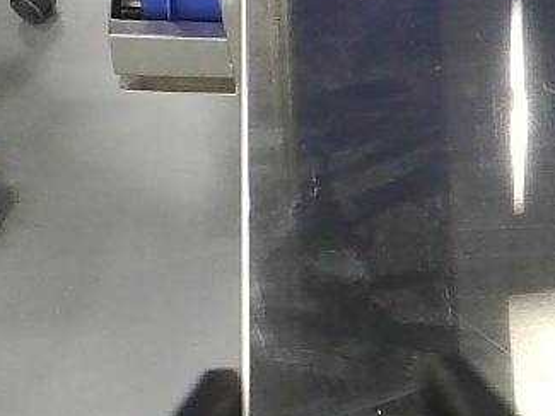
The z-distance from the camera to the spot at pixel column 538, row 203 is 28.6 centimeters.
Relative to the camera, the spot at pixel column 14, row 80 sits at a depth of 127.3 centimeters.
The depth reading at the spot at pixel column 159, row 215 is 117.1 centimeters.
